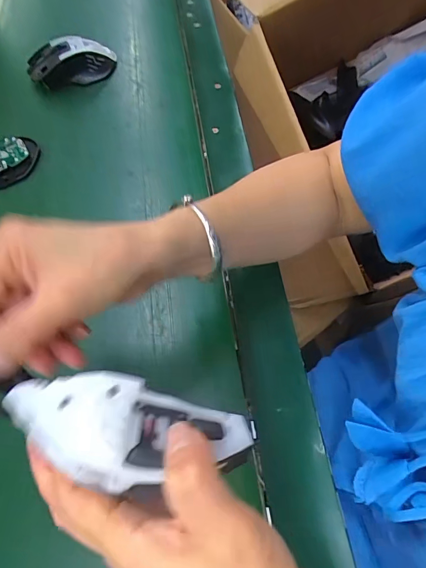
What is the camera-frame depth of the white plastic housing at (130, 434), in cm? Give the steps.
Edges: (3, 398), (228, 464)
True span parallel to the image plane ≈ 10.1 cm
Apparent span = √((228 - 3)² + (464 - 398)²) = 234 px
Focal length ≈ 400 px
Depth = focal length · true span / apparent span = 400 · 10.1 / 234 = 17.3 cm
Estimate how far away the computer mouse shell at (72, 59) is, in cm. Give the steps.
Edges: (27, 68), (117, 57)
True span parallel to the image plane ≈ 12.3 cm
Apparent span = √((117 - 27)² + (68 - 57)²) = 91 px
Depth = focal length · true span / apparent span = 400 · 12.3 / 91 = 54.1 cm
